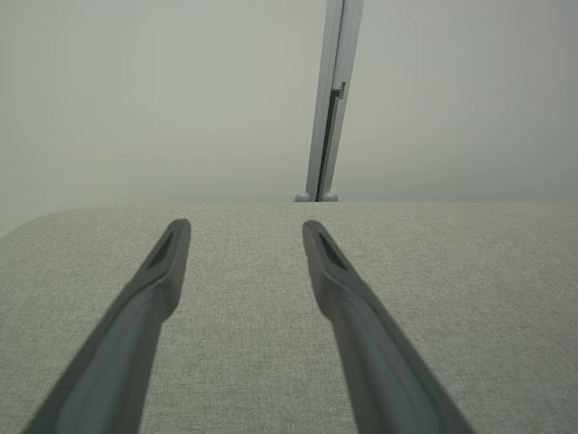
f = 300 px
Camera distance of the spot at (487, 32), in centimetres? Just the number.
60.9
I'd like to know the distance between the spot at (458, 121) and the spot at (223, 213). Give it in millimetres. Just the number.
600
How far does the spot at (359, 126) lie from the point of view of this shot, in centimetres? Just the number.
68.6
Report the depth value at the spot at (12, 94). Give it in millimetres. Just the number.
545
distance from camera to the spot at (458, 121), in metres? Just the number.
0.703
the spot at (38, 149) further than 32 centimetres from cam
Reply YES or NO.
YES
